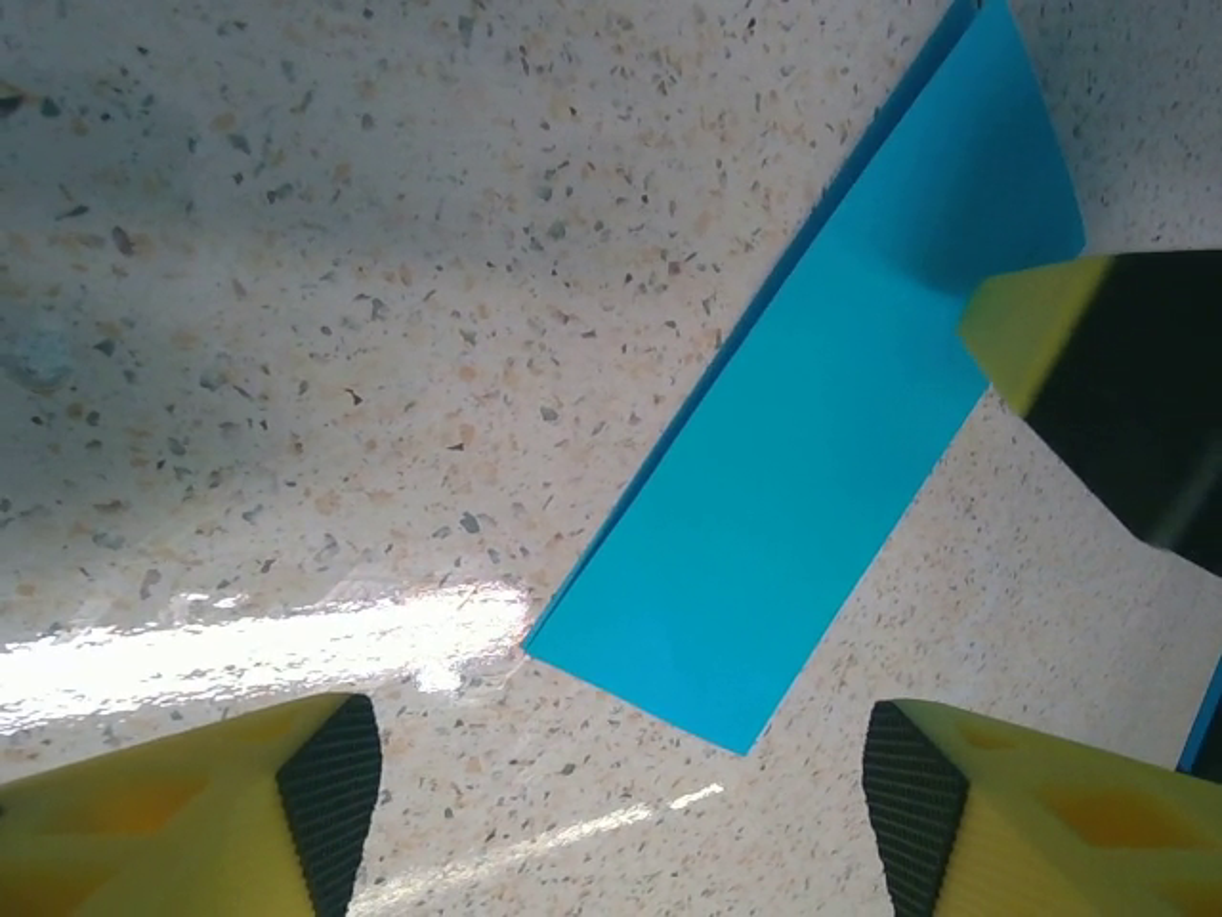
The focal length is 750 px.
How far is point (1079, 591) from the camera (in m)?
0.333
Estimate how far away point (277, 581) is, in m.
0.128
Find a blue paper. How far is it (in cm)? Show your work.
Location: (701, 600)
Edges: (633, 701), (1041, 99)
Apparent span = √((1041 - 633)² + (701 - 99)²) = 727 px
Physical span ≈ 20.3 cm
Depth = focal length × physical span / apparent span = 750 × 20.3 / 727 = 20.9 cm
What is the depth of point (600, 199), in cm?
14.2
